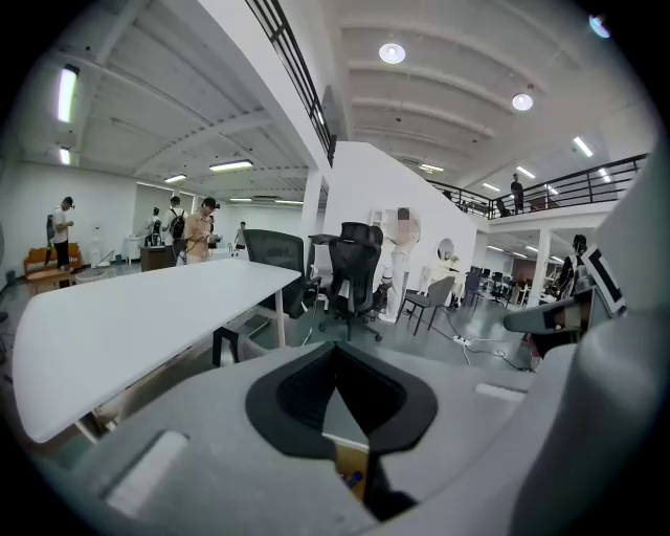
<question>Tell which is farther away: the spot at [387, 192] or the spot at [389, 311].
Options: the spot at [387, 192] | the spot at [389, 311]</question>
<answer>the spot at [387, 192]</answer>
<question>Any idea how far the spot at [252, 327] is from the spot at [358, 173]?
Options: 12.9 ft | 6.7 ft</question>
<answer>12.9 ft</answer>
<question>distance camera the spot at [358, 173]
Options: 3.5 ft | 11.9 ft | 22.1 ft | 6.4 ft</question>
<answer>11.9 ft</answer>
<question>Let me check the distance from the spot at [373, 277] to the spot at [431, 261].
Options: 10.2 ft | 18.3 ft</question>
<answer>10.2 ft</answer>
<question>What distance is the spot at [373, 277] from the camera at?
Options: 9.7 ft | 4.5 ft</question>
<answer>4.5 ft</answer>
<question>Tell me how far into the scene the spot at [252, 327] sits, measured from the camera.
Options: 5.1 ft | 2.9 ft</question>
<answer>5.1 ft</answer>
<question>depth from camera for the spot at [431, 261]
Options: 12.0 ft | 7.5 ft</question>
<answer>12.0 ft</answer>
